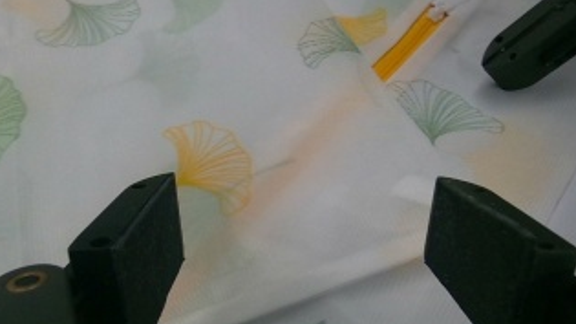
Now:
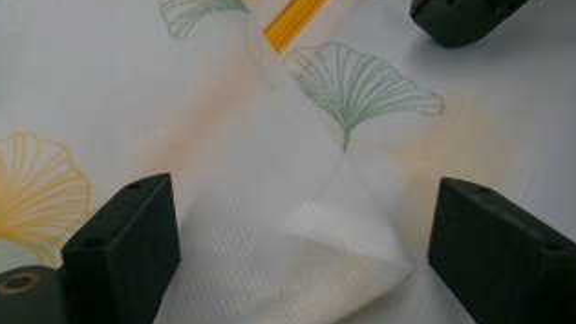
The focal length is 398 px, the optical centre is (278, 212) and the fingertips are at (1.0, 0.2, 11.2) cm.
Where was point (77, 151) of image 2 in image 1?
[239, 135]
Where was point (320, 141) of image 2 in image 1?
[416, 139]
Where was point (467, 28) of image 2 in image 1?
[523, 76]
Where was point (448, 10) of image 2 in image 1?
[511, 62]
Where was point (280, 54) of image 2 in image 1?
[384, 82]
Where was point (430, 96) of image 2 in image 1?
[493, 121]
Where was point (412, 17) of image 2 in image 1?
[483, 66]
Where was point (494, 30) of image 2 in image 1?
[543, 79]
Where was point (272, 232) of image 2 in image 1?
[385, 193]
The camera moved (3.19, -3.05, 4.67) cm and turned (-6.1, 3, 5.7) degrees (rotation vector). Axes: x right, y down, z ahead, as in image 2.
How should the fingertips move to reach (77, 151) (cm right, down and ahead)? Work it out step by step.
Same point in image 1: (239, 135)
Lens distortion: small
With the camera's turn undone = (239, 135) rotated by (6.1, -3, -5.7) degrees = (207, 95)
Shift in x = 207 - 77 = 130 px
Pixels from centre = 207 - 278 = -71 px
Depth = (focal length × move right - pixels from centre × move ahead) / shift = (398 × 3.19 - (-71) × 4.67) / 130 = (1269.62 - (-331.57)) / 130 = 1601.19 / 130 = 12.3 cm
Right of the camera = (x - centre x) × depth / focal length = (77 - 278) × 12.3 / 398 = -6.2 cm
Down from the camera = (y - centre y) × depth / focal length = (151 - 212) × 12.3 / 398 = -1.9 cm
From the fingertips = (right, down, depth) - fingertips = (-6.2, -1.9, 12.3) - (1.0, 0.2, 11.2) = (-7.2, -2.1, 1.1) cm
Between the fingers? no
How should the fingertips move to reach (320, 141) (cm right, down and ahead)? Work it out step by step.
Same point in image 1: (416, 139)
Lens distortion: small
With the camera's turn undone = (416, 139) rotated by (6.1, -3, -5.7) degrees = (386, 83)
Shift in x = 386 - 320 = 66 px
Pixels from centre = 386 - 278 = 108 px
Depth = (focal length × move right - pixels from centre × move ahead) / shift = (398 × 3.19 - 108 × 4.67) / 66 = (1269.62 - 504.36) / 66 = 765.26 / 66 = 11.6 cm
Right of the camera = (x - centre x) × depth / focal length = (320 - 278) × 11.6 / 398 = 1.2 cm
Down from the camera = (y - centre y) × depth / focal length = (141 - 212) × 11.6 / 398 = -2.1 cm
From the fingertips = (right, down, depth) - fingertips = (1.2, -2.1, 11.6) - (1.0, 0.2, 11.2) = (0.2, -2.3, 0.4) cm
Between the fingers? no
